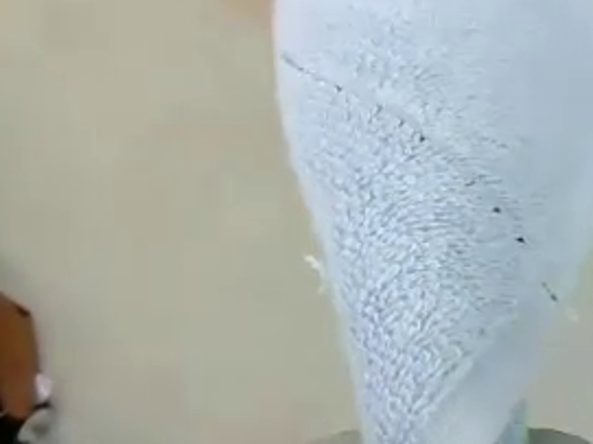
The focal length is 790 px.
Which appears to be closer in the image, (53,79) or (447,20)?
(447,20)

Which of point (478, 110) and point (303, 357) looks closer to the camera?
point (478, 110)

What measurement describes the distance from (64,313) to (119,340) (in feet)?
0.735

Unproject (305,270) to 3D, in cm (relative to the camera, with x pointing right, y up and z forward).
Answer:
(2.0, -12.0, 197.4)

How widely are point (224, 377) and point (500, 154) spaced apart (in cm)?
234.0

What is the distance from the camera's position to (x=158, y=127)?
1905 millimetres

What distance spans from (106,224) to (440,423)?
217.4 centimetres

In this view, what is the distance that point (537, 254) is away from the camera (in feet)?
0.385

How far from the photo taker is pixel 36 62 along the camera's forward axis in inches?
77.30

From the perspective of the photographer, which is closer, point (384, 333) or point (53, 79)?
point (384, 333)

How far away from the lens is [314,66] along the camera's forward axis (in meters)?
0.130

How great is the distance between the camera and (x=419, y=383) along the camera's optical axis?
10.8cm

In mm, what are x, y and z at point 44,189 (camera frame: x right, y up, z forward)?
(-739, 89, 2243)

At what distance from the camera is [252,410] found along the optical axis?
7.984 feet

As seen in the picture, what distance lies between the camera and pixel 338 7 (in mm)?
132

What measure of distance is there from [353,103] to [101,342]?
2.584 meters

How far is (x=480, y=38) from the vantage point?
126mm

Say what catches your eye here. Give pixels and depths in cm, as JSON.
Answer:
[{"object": "lavender-blue towel", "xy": [429, 152], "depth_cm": 11.9}]
